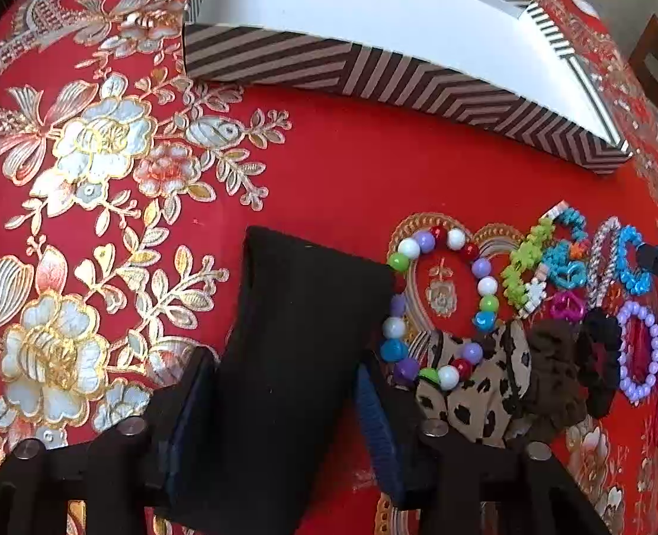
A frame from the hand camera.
- estimated depth of point (581, 311): 15.9 cm.
- estimated depth of point (570, 234): 19.9 cm.
- estimated depth of point (574, 243): 19.7 cm.
- estimated depth of point (305, 252): 12.1 cm.
- estimated depth of point (435, 31): 23.6 cm.
- estimated depth of point (200, 120): 15.5 cm.
- measured depth of point (115, 375): 11.3 cm.
